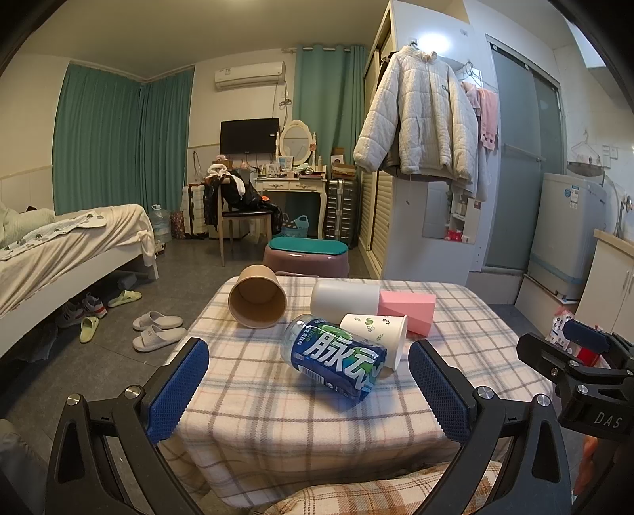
For this image, determine the depth of the surface at (272, 424). In cm, please. -> 21
Tell me how far it is between the surface at (272, 424) and the surface at (310, 213). In cm, please. -> 256
Which is the more faraway one, the surface at (450, 126) or the surface at (310, 213)? -> surface at (310, 213)
Which one is more distant from the lens: the surface at (417, 240) or the surface at (156, 174)? -> surface at (156, 174)
What's the distance to the surface at (213, 243) from the camera position in cm? -> 260
I want to know how far the surface at (213, 243) is from the surface at (298, 195). In cm, please. -> 108
i need the depth for the surface at (298, 195)
In cm, please. -> 259
